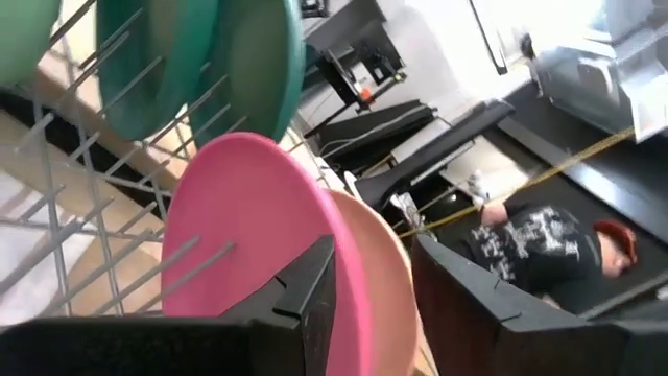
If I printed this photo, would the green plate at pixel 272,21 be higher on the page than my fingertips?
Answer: Yes.
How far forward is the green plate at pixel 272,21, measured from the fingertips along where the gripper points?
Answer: Approximately 25.2 cm.
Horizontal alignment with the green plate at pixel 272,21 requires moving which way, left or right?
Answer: Pretty sure it's left.
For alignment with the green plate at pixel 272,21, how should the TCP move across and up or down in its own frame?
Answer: Move the gripper 7.1 cm left and 9.7 cm up.
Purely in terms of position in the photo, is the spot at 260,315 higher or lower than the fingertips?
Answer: The spot at 260,315 is lower in the photo.
